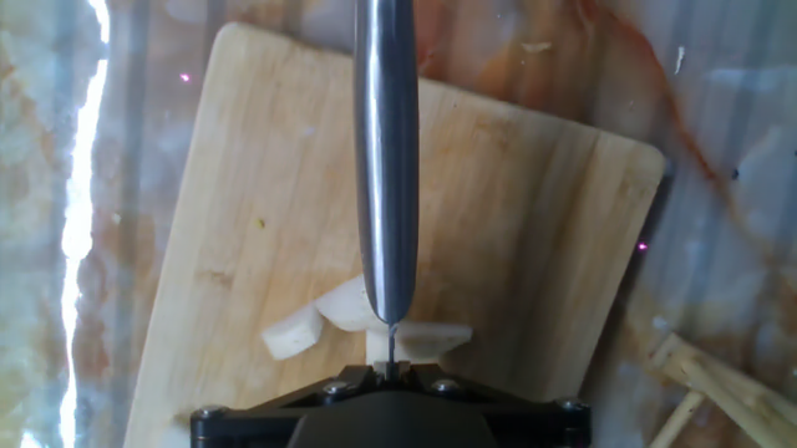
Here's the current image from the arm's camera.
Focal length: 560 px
Edge to edge, the white radish at (292, 335) spans 1.8 cm.
At full length, the white radish at (292, 335) measures close to 3.1 cm.
In this image, the depth of the wooden cutting board is roughly 28.8 cm.
